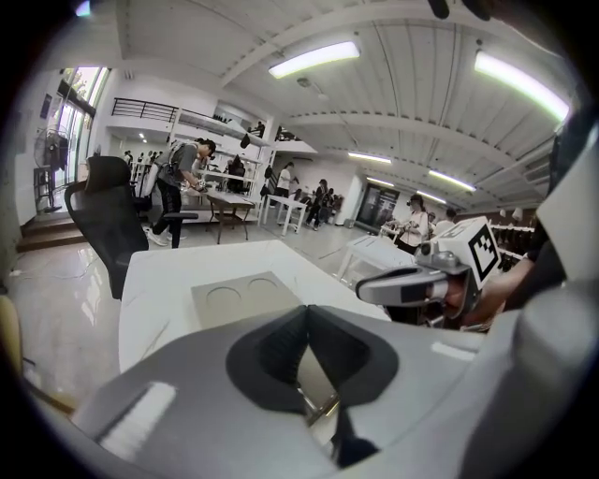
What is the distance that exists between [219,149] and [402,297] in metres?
2.869

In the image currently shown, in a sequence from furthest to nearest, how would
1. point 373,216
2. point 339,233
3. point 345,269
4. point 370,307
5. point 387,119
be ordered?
point 373,216 > point 339,233 > point 387,119 > point 345,269 > point 370,307

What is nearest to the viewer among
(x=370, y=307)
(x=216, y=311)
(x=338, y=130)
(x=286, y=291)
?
(x=216, y=311)

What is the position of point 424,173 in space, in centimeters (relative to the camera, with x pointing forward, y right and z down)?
(332.1, 378.8, -197.0)

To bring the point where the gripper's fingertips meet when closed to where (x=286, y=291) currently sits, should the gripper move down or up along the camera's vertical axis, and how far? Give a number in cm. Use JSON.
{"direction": "down", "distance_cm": 10.0}

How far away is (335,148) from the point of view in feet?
14.351

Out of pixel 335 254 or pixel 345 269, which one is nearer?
pixel 345 269

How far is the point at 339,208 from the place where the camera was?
5.358 m

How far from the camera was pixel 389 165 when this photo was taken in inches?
158.95

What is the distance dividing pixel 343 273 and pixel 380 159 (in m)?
3.397

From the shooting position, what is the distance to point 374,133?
261.0 cm

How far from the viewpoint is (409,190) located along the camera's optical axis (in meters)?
4.784

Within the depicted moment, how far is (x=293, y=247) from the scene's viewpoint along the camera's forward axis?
2.658m

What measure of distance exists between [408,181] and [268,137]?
5.303m

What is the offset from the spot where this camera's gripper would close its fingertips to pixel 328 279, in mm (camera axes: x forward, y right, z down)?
(474, 103, 129)

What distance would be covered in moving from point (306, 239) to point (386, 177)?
4593mm

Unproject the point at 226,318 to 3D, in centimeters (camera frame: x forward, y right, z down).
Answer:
(24.1, -15.4, 16.6)

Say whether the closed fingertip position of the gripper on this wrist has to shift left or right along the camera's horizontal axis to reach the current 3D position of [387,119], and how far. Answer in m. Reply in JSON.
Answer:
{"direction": "right", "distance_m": 1.512}

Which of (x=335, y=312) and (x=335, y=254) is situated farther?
(x=335, y=254)

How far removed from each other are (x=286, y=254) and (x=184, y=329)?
0.518m

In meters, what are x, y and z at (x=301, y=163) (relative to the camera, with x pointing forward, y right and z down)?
(5.703, -0.019, -3.212)

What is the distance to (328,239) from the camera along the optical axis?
3719mm

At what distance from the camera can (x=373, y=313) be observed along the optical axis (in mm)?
433

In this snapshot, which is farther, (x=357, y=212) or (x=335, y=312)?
(x=357, y=212)

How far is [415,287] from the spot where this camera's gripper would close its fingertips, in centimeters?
11.4

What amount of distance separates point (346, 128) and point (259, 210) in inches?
115.21

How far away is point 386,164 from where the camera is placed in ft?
13.388
